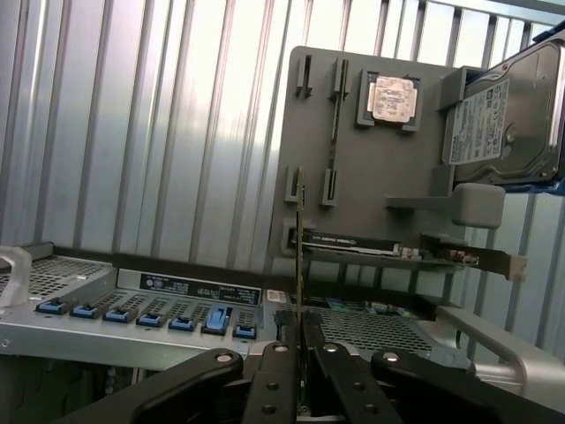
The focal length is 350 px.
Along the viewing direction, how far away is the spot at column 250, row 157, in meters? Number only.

0.359

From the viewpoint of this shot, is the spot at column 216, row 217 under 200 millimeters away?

No.

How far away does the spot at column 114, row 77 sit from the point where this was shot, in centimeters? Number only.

34.8

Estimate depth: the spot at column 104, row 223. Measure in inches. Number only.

13.9

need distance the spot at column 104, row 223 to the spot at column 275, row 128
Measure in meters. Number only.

0.200

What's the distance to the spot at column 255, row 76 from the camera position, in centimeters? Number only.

35.7

